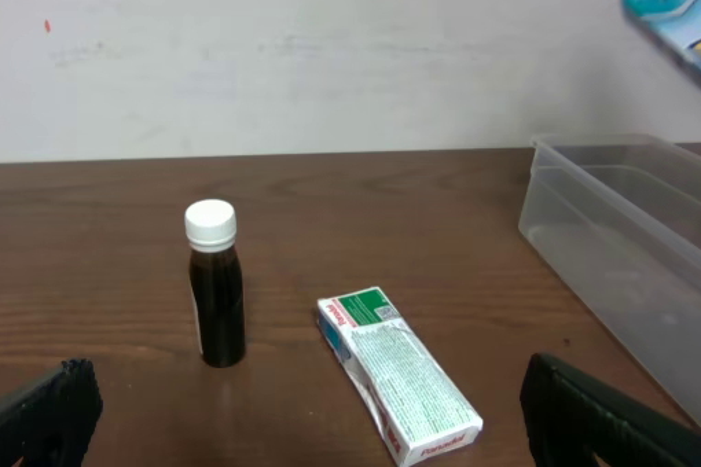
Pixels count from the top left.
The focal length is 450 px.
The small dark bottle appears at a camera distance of 10.2 inches.
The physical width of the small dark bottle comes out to 1.2 inches.
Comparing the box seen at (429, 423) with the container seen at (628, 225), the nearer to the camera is the box.
